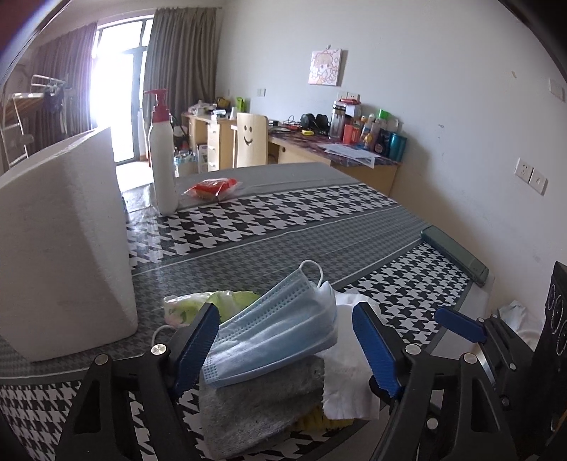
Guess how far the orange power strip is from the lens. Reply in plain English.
I can't find the orange power strip in this picture.
Where in the image do you see the grey felt, and how far from the camera (in cm)?
(262, 401), 10.7 cm
Between the point at (389, 383) and the mask, which is nearer the lens? Reply in plain English.
Measured from the camera, the closer of the mask and the point at (389, 383) is the point at (389, 383).
